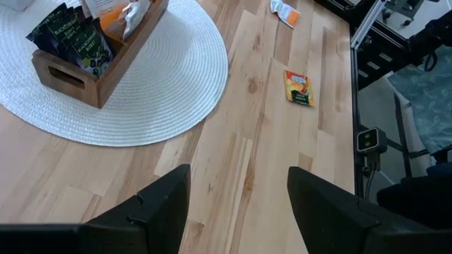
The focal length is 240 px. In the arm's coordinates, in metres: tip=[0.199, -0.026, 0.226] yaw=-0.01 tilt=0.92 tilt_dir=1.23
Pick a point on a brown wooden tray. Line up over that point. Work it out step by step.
Brown wooden tray: at (62, 77)
Spot straight below the gripper: (158, 235)
Gap right in the image ≈ -0.144 m
Gap up in the image ≈ 0.165 m
Image right, in the arm's axes = (cos(yaw), sin(yaw)) = (cos(-0.01), sin(-0.01)) = (1.000, -0.010)
Image up, in the arm's axes = (-sin(yaw), cos(yaw)) = (0.010, 1.000)
Move = gap right × image right + gap up × image up = -0.144 × (1.000, -0.010) + 0.165 × (0.010, 1.000) = (-0.142, 0.166) m
Goal = tip + move = (0.199, -0.026) + (-0.142, 0.166) = (0.057, 0.140) m
Distance to move = √((-0.142)² + 0.166²) = 0.218 m
Lined up to begin with (within 0.02 m)? 0.218 ≥ 0.02, so no
